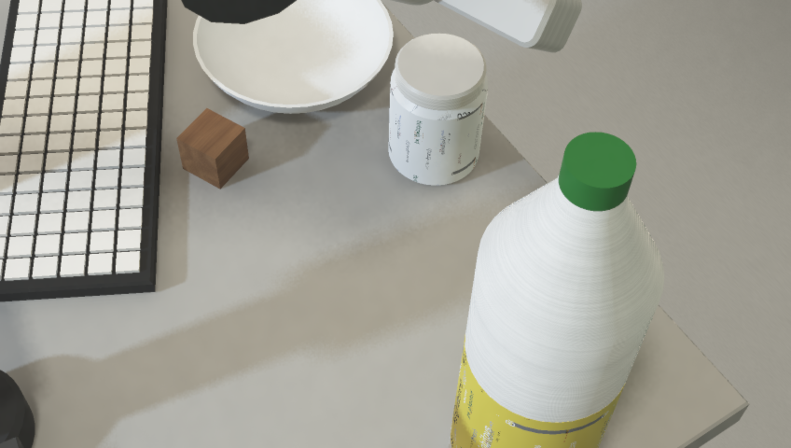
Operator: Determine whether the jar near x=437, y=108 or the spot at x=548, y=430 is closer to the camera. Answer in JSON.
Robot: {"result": "spot at x=548, y=430"}
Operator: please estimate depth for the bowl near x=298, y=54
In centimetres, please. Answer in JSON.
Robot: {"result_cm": 90.8}
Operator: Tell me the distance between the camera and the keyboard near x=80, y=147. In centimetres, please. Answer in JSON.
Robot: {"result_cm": 82.7}
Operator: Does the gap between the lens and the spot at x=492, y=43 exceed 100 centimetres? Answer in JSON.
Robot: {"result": true}
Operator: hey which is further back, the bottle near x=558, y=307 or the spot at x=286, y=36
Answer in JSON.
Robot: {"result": "spot at x=286, y=36"}
